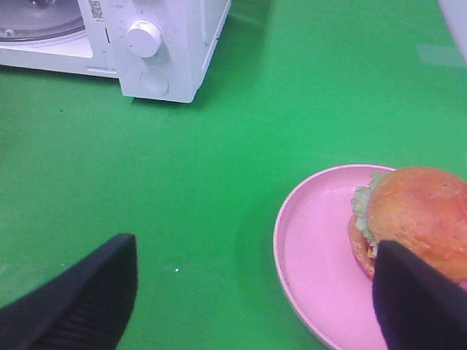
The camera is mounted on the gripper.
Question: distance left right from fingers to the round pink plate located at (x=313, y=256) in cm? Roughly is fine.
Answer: For the fingers to line up with the round pink plate, the hand should shift 5 cm right.

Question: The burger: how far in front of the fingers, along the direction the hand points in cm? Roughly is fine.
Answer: The gripper's remaining advance to be level with the burger is 17 cm.

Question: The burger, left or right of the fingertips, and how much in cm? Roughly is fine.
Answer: In the left-right direction, the burger is displaced from the claw by 13 cm right.

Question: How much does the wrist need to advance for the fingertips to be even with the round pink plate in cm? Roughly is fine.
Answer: For the fingertips to be even with the round pink plate, the arm must advance 22 cm.

